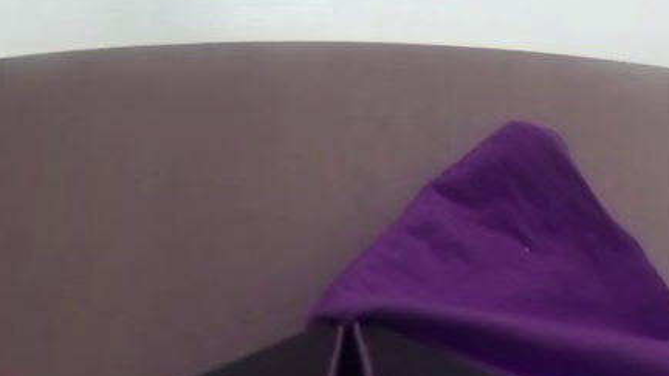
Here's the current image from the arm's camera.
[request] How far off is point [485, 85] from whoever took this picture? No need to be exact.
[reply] It's 24 cm away.
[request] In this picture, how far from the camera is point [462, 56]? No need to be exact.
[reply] It's roughly 24 cm from the lens.
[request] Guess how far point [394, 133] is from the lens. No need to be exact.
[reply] Maybe 22 cm.
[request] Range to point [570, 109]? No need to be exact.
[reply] 25 cm.
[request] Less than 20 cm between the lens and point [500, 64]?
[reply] No.
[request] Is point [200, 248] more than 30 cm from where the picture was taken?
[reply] No.
